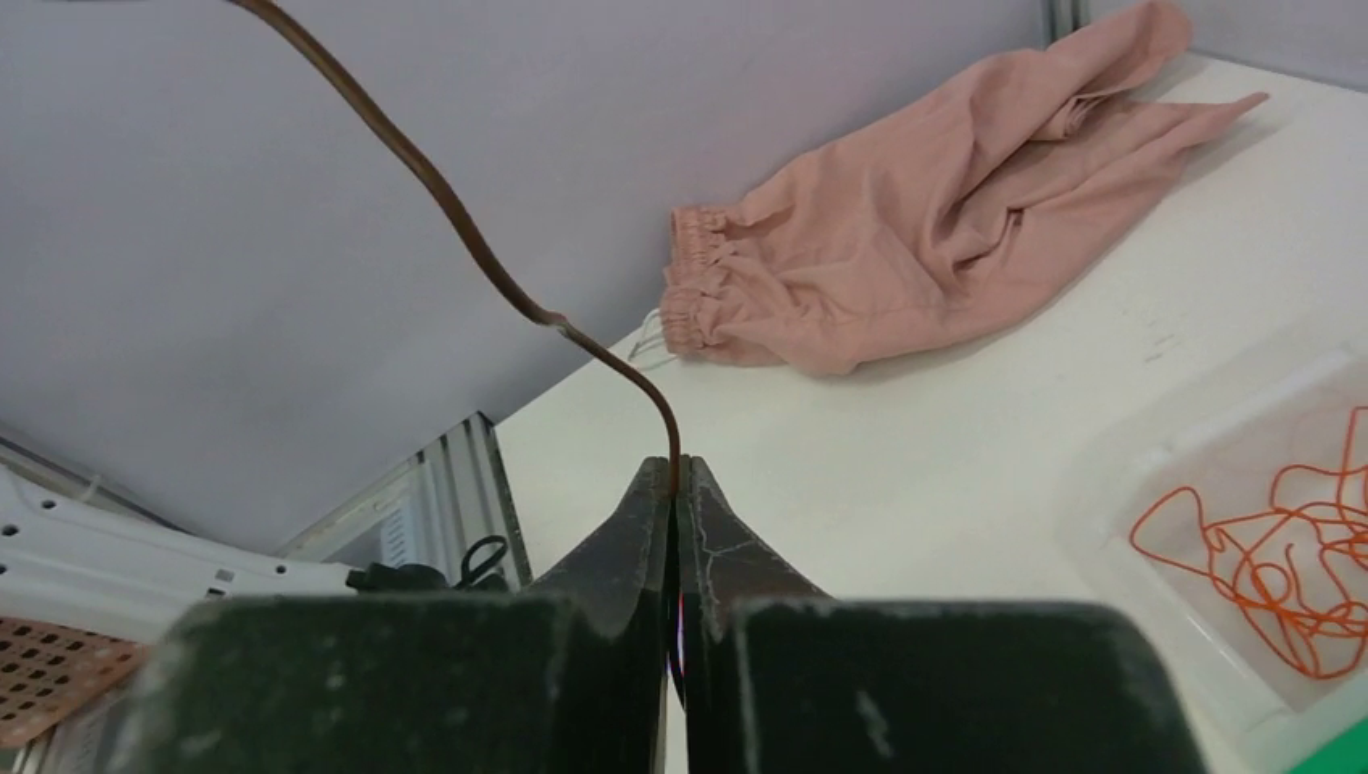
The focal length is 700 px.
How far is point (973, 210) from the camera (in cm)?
54.8
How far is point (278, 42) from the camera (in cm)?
49.2
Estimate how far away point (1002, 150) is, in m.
0.56
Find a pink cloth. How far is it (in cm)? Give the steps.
Position in the image: (923, 226)
Opposite edges: (672, 351), (1179, 104)
Apparent size = √((1179 − 672)² + (351 − 104)²) = 564 px
Actual size ≈ 43.5 cm
Depth = focal length × actual size / apparent size = 700 × 43.5 / 564 = 54.0 cm
